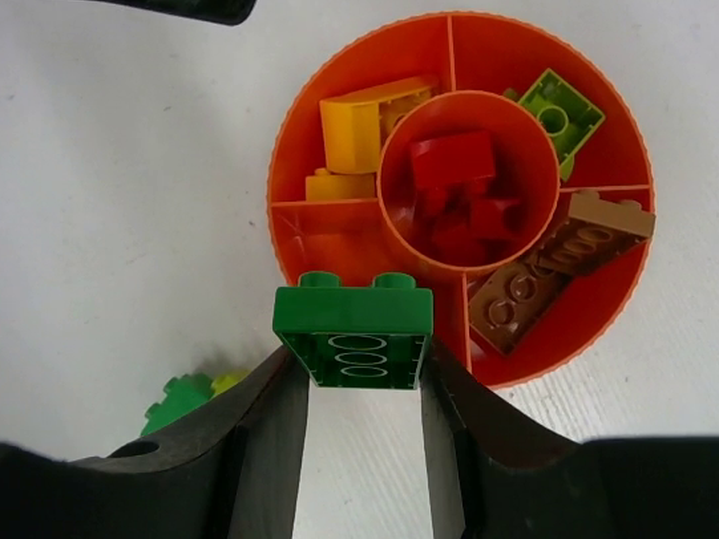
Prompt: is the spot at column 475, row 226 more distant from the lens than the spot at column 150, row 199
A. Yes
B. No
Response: B. No

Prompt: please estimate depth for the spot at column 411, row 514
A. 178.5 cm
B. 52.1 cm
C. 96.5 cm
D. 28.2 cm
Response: D. 28.2 cm

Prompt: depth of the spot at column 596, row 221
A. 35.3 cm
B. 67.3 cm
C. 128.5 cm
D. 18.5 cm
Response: D. 18.5 cm

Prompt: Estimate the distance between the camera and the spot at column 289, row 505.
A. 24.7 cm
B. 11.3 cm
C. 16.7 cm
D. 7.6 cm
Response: B. 11.3 cm

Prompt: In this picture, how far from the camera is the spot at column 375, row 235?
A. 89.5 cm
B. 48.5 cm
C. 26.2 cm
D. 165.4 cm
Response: C. 26.2 cm

